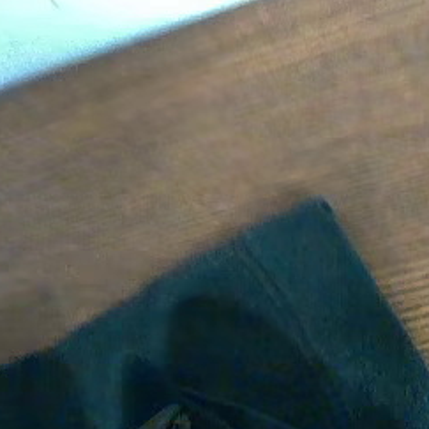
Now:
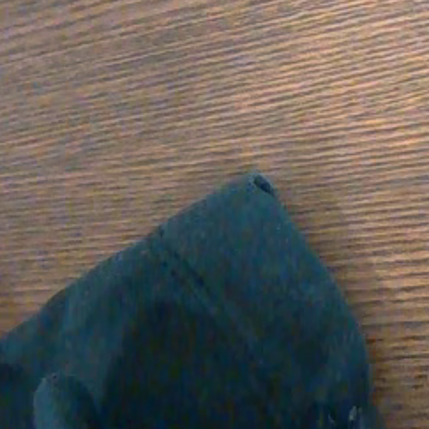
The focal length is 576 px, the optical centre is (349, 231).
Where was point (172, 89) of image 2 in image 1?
[75, 199]
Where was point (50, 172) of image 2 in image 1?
out of view
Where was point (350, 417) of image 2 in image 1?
on the gripper
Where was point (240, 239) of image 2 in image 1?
moved
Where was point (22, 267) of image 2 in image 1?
out of view
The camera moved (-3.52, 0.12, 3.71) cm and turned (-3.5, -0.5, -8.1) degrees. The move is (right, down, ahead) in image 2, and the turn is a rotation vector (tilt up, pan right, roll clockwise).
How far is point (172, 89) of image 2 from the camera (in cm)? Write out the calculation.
Same point in image 1: (75, 199)
Lens distortion: small
With the camera's turn undone = (75, 199) rotated by (3.5, 0.5, 8.1) degrees = (89, 126)
Disparity in x = 89 − 172 = -83 px
Pixels from centre = 89 − 349 = -260 px
Depth = (focal length × move right − pixels from centre × move ahead) / disparity = (576 × (-3.52) − (-260) × 3.71) / (-83) = (-2027.52 − (-964.6)) / (-83) = -1062.92 / (-83) = 12.8 cm
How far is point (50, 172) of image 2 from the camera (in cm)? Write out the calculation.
Same point in image 1: out of view, so can't triangulate
Depth by eye ≈ 12.7 cm
